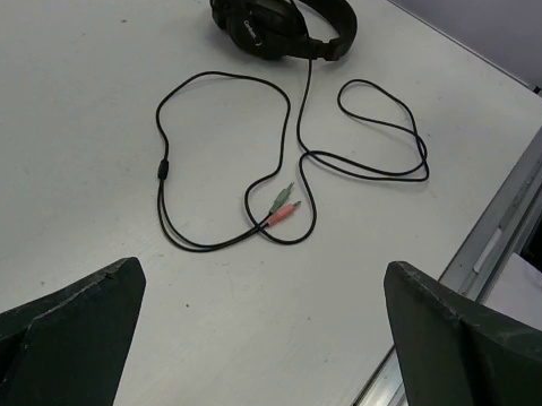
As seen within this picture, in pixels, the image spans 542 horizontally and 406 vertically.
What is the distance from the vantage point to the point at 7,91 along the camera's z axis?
18.14 inches

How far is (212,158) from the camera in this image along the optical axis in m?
0.463

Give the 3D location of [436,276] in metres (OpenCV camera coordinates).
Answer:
(0.163, 0.073, 0.432)

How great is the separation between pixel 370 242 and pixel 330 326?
10.3cm

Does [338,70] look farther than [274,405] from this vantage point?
Yes

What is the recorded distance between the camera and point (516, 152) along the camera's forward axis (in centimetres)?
57.2

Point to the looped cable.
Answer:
[161, 171]

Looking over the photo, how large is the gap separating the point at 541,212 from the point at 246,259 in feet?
1.176

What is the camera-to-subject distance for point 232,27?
53.9 centimetres

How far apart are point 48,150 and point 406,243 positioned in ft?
1.194

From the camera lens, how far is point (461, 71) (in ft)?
2.145

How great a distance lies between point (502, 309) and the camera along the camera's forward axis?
0.423m

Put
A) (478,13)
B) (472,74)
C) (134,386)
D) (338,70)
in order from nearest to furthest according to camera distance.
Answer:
(134,386) < (338,70) < (472,74) < (478,13)

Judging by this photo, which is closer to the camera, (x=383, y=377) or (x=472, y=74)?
(x=383, y=377)

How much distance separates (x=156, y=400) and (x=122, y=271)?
0.740ft

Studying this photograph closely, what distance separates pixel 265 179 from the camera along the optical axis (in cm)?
45.9

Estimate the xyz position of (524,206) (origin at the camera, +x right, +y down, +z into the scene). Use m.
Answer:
(0.302, 0.004, 0.521)

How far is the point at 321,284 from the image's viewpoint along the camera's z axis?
1.321 feet
